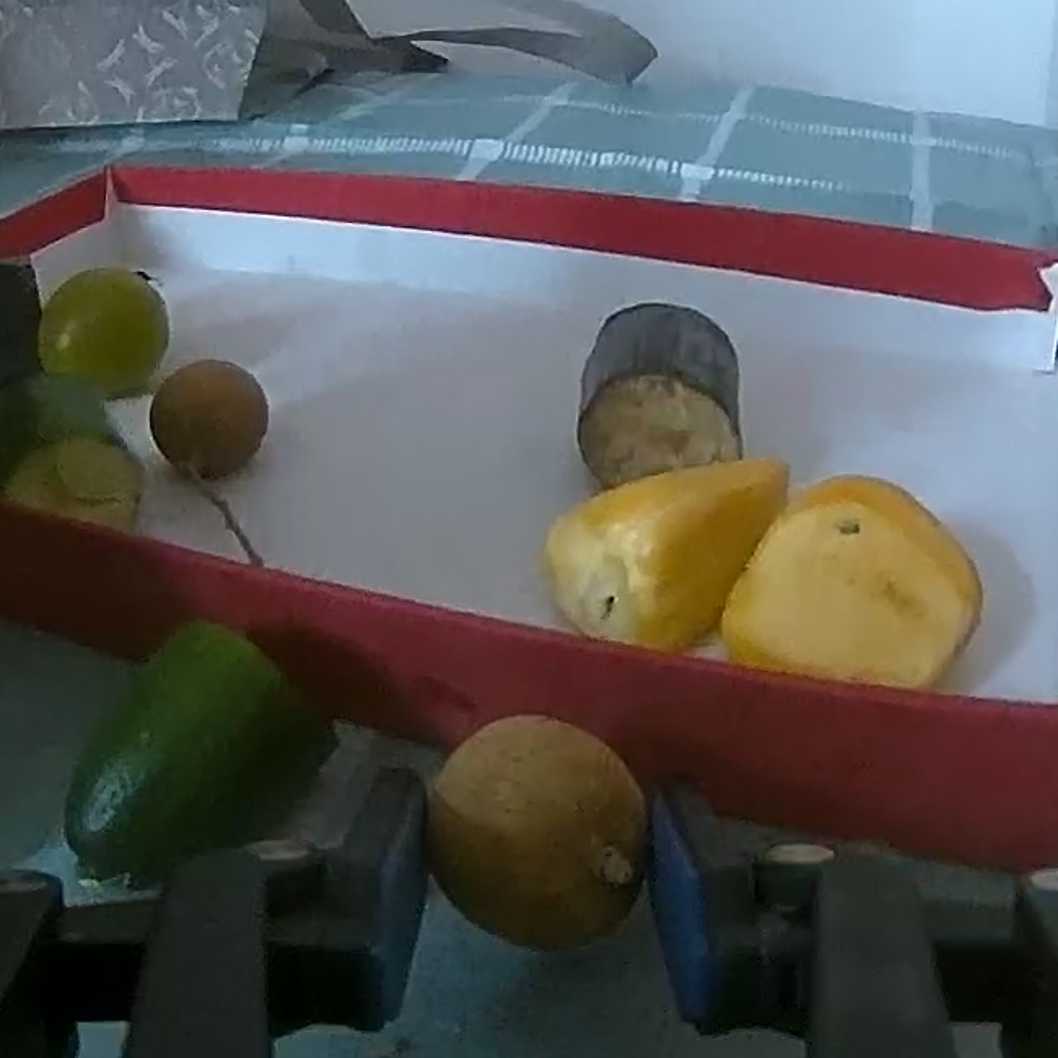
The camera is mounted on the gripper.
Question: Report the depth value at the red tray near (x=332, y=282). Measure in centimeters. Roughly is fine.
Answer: ~37 cm

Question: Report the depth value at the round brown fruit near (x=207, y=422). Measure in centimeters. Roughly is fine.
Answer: ~26 cm

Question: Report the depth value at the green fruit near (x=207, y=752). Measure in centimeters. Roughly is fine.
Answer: ~17 cm

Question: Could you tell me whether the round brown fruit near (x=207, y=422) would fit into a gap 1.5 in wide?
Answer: yes

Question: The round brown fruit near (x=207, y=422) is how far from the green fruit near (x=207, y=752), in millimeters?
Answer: ~113 mm

